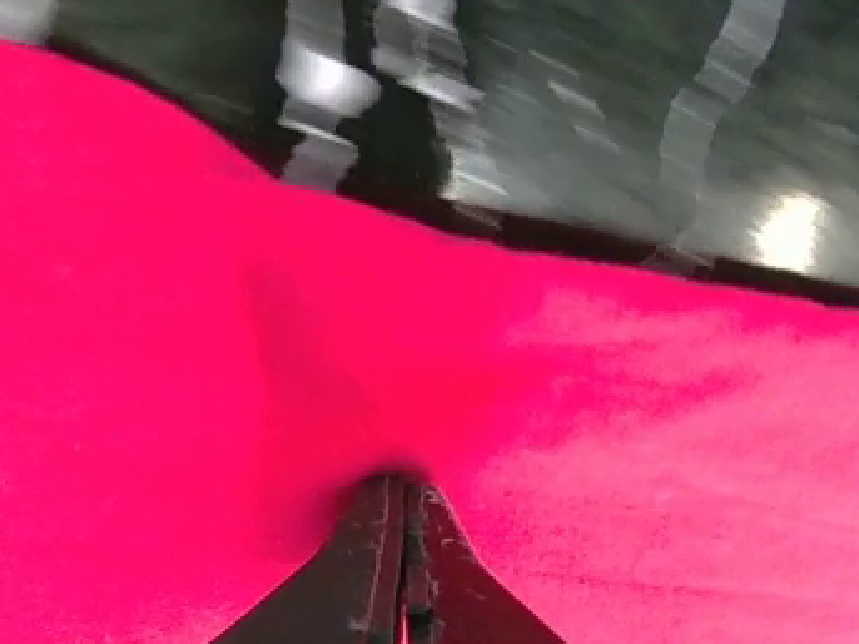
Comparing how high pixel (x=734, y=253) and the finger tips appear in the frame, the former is higher.
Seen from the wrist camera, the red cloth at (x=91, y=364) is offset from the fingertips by 4.2 centimetres left.
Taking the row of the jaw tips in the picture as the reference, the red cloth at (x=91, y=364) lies above it.
